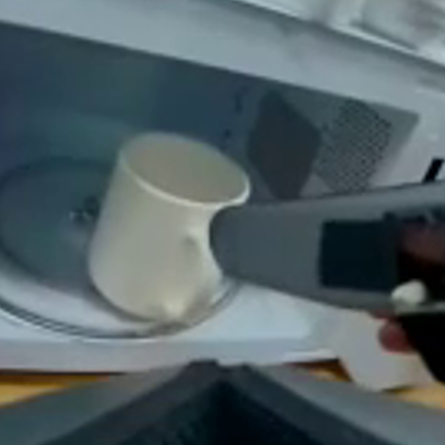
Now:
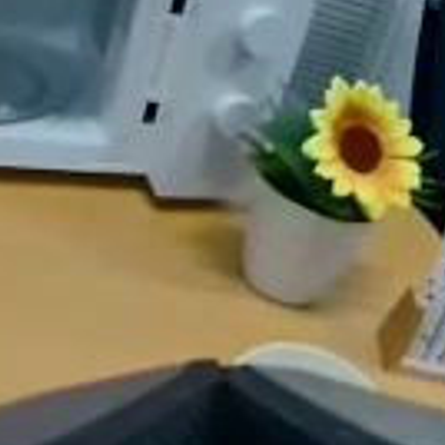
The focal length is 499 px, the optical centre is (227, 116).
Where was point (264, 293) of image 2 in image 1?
out of view
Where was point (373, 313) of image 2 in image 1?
out of view
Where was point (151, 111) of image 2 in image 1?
hidden
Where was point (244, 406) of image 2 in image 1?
on the gripper
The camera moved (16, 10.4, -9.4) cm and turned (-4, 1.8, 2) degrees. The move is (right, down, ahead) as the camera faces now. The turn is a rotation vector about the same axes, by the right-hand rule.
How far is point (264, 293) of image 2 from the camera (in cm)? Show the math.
Match in image 1: out of view, so can't triangulate
Depth ≈ 39.3 cm
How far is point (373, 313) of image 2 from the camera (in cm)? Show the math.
Match in image 1: out of view, so can't triangulate
Depth ≈ 40.6 cm
